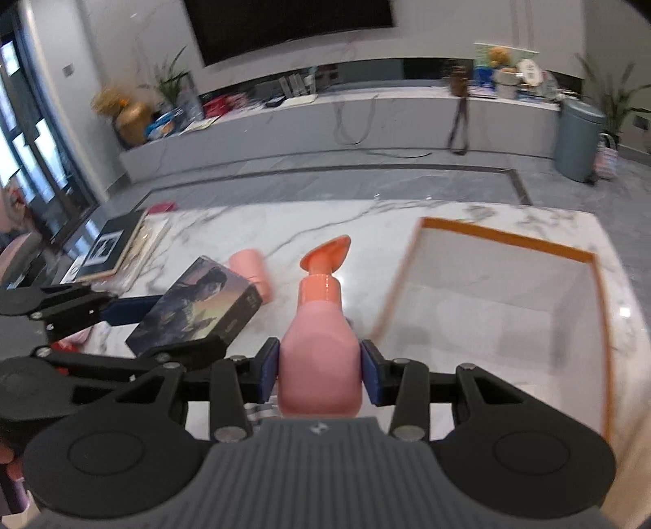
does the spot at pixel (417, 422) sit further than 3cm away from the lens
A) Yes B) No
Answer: A)
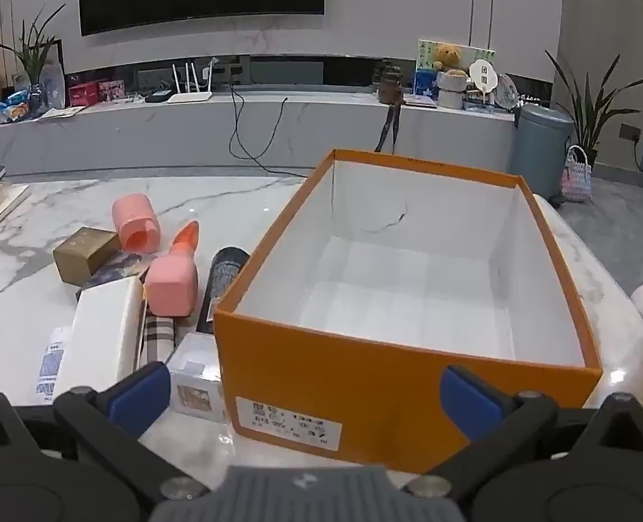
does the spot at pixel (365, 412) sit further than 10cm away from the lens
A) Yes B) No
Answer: A)
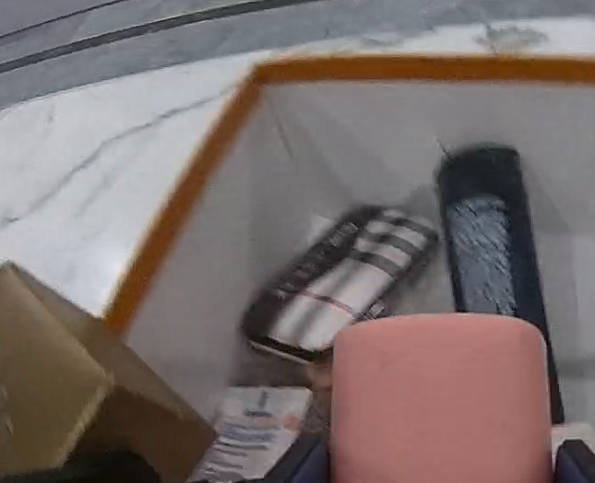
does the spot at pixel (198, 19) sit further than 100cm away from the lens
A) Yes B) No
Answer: A)
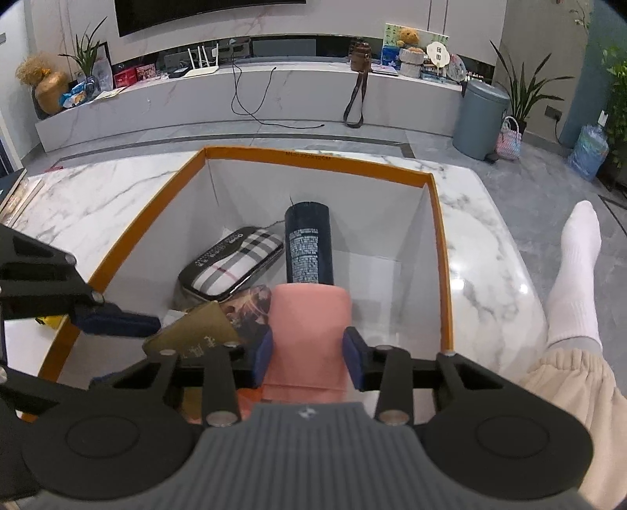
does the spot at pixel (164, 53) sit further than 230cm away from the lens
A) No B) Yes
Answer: A)
